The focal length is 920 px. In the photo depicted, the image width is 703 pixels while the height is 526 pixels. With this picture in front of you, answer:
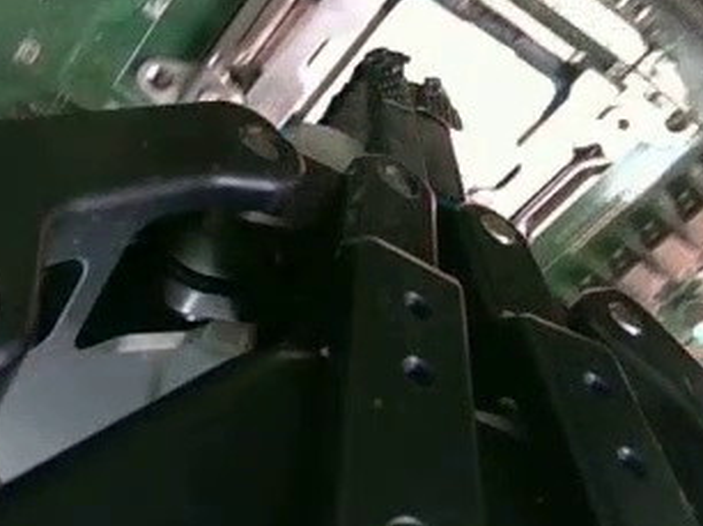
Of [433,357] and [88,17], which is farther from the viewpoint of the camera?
[88,17]

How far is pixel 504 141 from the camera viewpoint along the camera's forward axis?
0.189m

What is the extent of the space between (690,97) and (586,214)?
1.38 inches

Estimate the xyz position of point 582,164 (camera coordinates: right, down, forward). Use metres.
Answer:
(0.049, -0.021, 0.194)

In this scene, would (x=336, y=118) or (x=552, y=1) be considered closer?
(x=336, y=118)

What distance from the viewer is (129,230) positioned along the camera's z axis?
95 millimetres

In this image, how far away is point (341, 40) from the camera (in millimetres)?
175

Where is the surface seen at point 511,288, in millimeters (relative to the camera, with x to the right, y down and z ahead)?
(20, 3, 114)

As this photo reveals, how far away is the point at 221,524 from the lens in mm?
68

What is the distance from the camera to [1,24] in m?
0.181

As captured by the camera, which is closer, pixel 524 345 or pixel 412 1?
pixel 524 345

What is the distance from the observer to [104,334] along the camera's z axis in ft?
0.340

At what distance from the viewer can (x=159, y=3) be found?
0.583 ft

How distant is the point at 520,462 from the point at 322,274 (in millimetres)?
33

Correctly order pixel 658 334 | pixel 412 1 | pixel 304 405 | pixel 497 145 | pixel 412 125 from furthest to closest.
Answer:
1. pixel 497 145
2. pixel 412 1
3. pixel 412 125
4. pixel 658 334
5. pixel 304 405

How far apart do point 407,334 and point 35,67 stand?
5.17 inches

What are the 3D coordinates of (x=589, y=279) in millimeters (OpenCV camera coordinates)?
(57, 4, 221)

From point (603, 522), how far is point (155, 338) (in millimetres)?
55

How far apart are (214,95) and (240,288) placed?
8.3 cm

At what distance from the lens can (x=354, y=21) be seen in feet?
0.562

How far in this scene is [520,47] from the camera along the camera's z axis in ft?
0.581

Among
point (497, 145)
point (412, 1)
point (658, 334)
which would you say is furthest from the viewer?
point (497, 145)

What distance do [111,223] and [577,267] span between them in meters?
0.149
